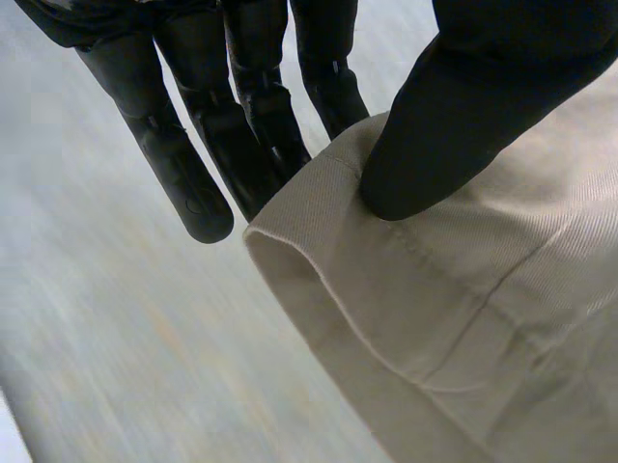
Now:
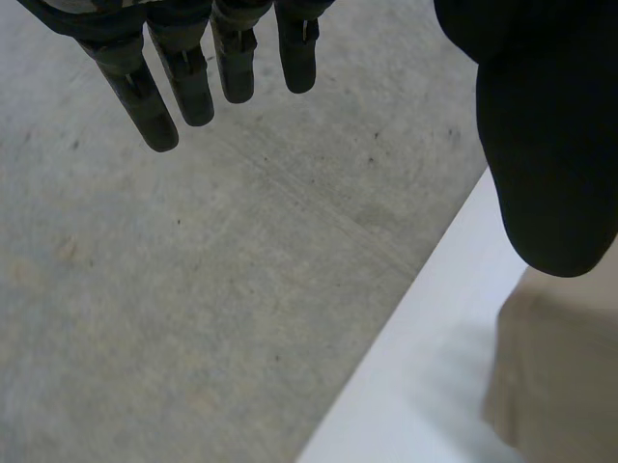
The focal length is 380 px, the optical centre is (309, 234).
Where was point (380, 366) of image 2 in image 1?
out of view
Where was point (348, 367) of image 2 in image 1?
out of view
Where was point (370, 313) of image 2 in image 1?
out of view
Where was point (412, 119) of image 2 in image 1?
out of view
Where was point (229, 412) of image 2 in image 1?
out of view
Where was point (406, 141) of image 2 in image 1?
out of view
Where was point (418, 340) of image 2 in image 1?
out of view
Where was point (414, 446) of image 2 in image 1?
out of view
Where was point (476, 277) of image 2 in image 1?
out of view
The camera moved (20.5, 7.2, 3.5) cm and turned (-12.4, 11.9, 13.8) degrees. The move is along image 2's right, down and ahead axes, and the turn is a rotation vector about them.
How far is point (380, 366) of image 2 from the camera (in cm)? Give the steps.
Same point in image 1: out of view, so can't triangulate
Estimated depth ≈ 49.1 cm
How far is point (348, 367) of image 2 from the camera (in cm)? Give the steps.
Same point in image 1: out of view, so can't triangulate
Estimated depth ≈ 52.8 cm
